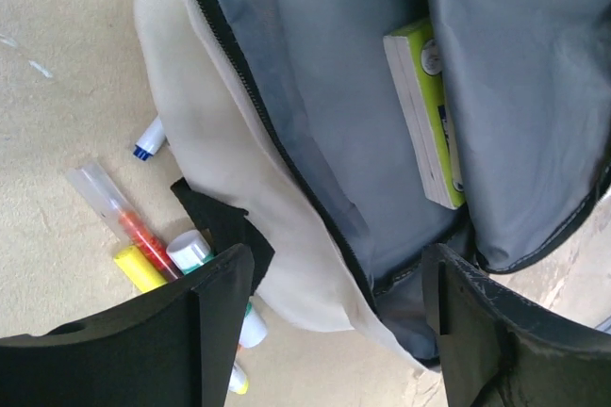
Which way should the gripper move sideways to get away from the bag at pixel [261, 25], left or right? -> Right
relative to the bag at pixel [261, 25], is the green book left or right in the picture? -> Right
